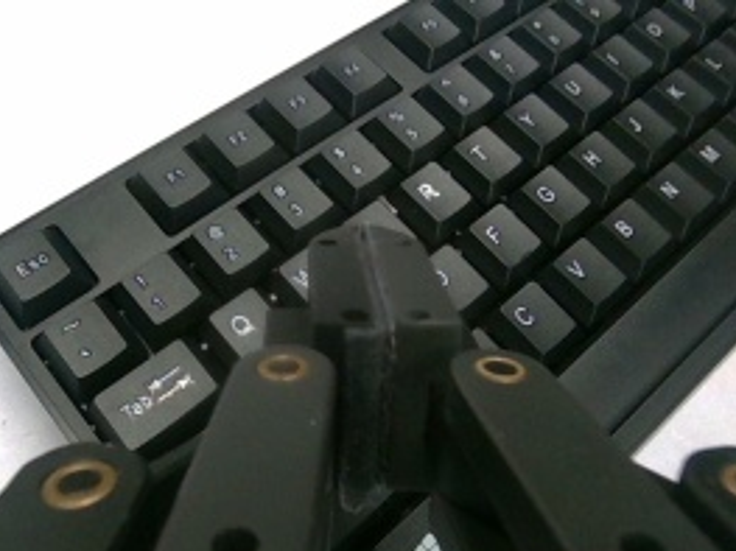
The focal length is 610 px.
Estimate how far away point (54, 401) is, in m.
0.122
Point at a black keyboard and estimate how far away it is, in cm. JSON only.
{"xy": [628, 152], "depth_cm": 16.0}
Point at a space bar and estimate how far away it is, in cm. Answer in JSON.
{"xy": [622, 367], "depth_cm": 13.4}
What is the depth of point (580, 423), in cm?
7.0
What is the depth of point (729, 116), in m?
0.165
